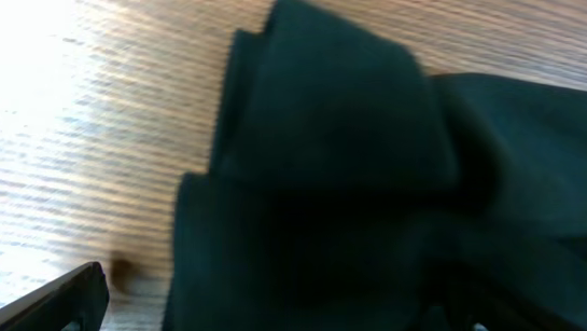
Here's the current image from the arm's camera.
depth check: the spot at (x=530, y=304) beyond the spot at (x=189, y=53)? Yes or no? no
What's the camera depth reading for the spot at (x=290, y=321) (centimeters)? 11.3 centimetres
Depth of the spot at (x=498, y=12) from the viewer (centimeters)? 12.2 centimetres
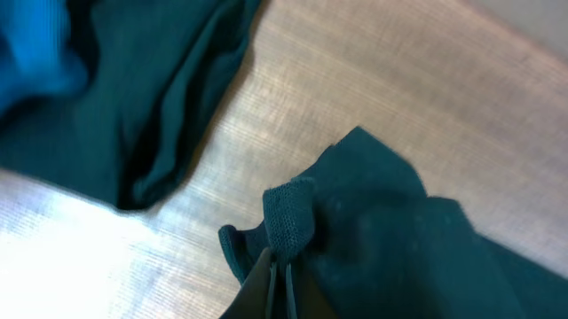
depth check: the spot at (x=209, y=35) beyond the spot at (x=519, y=179)? Yes or no? no
What's the camera depth reading for the spot at (x=468, y=115) (centimeters)? 21.8 centimetres
Depth of the spot at (x=348, y=107) from the viewer (centimeters)? 20.2 centimetres
